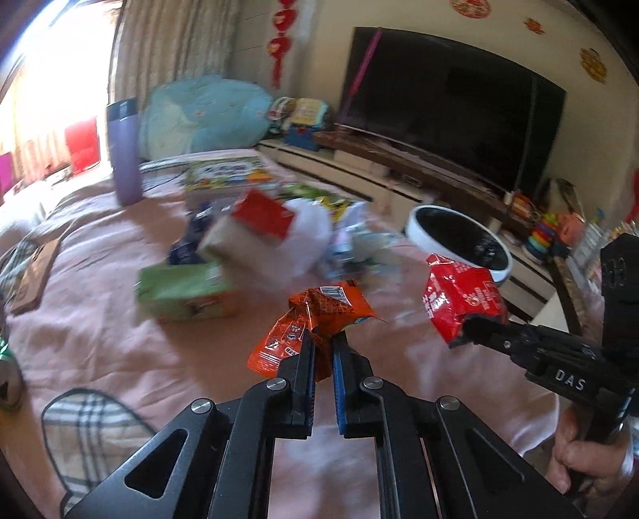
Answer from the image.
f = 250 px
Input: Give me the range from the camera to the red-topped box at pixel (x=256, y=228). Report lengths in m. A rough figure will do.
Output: 0.21 m
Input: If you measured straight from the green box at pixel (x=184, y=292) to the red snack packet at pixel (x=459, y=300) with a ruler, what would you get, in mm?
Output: 209 mm
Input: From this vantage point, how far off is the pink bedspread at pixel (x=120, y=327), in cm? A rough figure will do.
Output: 18 cm
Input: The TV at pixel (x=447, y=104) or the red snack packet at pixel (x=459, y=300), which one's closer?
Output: The red snack packet
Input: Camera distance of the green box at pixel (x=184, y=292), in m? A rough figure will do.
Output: 0.17 m
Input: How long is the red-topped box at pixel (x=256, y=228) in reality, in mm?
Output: 55 mm
